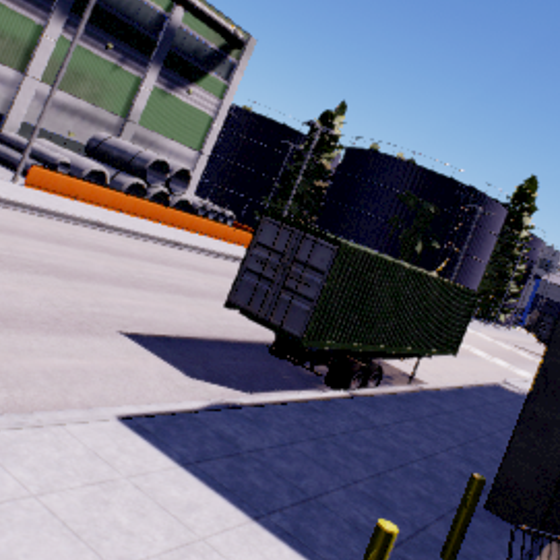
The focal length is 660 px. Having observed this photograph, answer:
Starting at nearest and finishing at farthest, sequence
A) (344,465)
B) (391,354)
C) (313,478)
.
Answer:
(313,478), (344,465), (391,354)

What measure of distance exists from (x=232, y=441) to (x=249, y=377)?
4873mm

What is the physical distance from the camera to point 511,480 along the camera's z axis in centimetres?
1181

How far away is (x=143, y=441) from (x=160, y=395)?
2749 mm

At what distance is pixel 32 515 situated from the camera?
6.82m

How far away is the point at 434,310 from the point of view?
20.3 meters

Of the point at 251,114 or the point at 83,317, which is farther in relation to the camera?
the point at 251,114

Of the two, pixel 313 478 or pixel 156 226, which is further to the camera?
pixel 156 226

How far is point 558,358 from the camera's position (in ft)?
37.9

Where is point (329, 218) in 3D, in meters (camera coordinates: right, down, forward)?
(5.26, -6.64, 67.53)

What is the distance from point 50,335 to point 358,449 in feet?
19.9

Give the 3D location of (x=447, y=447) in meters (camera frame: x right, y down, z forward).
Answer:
(3.77, 3.63, 15.06)

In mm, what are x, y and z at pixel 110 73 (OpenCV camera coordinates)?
(-10804, -13449, 42162)

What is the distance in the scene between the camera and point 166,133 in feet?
157

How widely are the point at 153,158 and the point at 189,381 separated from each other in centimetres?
2807

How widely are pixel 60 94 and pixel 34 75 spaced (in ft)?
7.42

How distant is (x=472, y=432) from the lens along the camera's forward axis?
17403 mm

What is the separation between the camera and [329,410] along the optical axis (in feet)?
46.9

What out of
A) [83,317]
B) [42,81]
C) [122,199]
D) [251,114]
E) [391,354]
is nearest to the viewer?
[83,317]

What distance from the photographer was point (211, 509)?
325 inches

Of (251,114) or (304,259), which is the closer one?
(304,259)

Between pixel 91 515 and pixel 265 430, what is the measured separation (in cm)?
466

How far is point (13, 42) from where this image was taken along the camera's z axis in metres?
36.6
